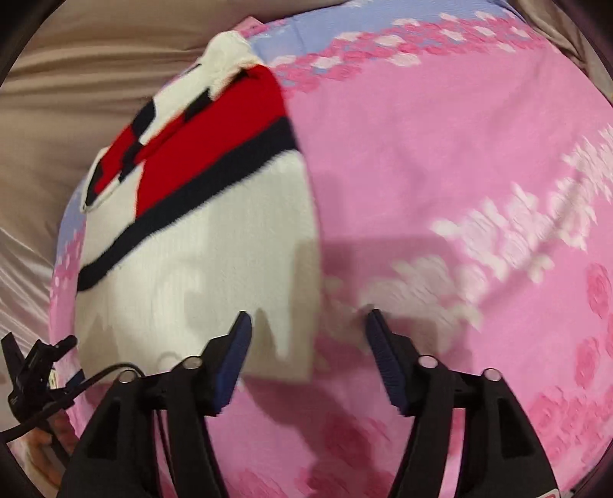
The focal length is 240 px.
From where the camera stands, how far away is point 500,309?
0.092m

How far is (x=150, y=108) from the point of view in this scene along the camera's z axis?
0.270 m

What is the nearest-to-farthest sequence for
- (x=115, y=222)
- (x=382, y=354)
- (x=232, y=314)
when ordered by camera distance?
(x=382, y=354)
(x=232, y=314)
(x=115, y=222)

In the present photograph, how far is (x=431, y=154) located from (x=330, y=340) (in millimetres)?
129

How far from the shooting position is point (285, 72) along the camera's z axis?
213 millimetres

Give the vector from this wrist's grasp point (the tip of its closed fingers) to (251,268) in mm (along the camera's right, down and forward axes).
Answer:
(-36, -29, 12)

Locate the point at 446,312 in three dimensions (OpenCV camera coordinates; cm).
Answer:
(7.0, 2.8, 10.3)

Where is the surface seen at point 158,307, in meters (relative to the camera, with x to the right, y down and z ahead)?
(-0.122, 0.042, 0.162)

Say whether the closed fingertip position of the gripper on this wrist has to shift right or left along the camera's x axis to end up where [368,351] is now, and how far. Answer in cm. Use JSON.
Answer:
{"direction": "right", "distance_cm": 3.0}

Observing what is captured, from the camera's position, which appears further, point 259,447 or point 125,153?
point 125,153

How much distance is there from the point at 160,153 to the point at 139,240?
119 millimetres

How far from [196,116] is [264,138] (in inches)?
5.49

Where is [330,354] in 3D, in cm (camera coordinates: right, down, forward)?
(1.2, 5.2, 11.7)

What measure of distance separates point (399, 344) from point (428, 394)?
0.028 metres

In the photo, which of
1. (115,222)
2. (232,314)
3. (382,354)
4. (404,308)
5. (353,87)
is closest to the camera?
(382,354)

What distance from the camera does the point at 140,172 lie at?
0.796ft

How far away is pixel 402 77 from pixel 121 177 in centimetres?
39.5

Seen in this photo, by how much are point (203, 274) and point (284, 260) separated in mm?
62

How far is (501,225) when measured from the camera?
102mm

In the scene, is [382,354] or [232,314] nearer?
[382,354]

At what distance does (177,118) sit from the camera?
0.240m

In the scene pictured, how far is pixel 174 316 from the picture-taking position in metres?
0.154

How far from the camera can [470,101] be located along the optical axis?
12.7cm

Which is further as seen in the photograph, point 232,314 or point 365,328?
point 232,314

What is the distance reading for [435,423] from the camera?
1.74 inches

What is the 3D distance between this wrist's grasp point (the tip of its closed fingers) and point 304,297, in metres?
0.014

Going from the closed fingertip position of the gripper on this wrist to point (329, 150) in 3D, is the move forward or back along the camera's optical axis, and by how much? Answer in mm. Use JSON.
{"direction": "forward", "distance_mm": 25}
